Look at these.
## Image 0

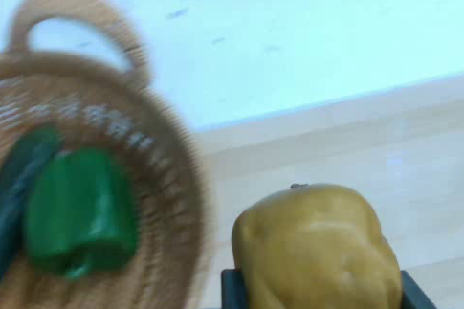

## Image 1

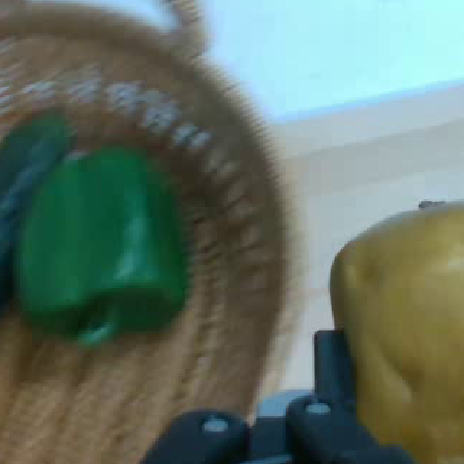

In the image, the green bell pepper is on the left.
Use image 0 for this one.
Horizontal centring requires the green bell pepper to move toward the right.
